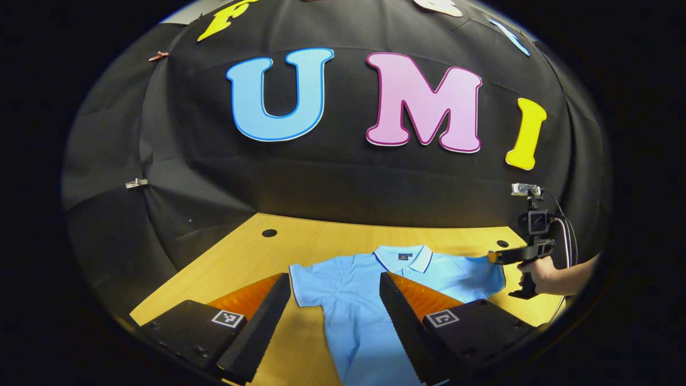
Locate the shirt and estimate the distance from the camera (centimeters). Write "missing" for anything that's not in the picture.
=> (365, 304), 30.8 centimeters
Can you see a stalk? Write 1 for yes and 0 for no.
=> 0
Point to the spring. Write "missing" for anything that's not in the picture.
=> missing
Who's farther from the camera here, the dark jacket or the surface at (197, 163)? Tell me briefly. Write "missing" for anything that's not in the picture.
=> missing
